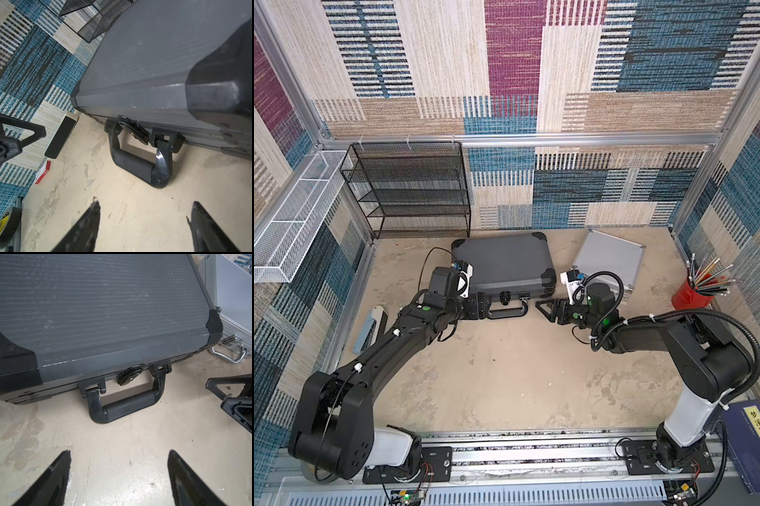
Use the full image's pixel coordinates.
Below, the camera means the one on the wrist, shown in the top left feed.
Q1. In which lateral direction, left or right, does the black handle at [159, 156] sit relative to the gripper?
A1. right

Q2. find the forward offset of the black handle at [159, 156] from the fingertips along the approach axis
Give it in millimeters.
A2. around 79 mm

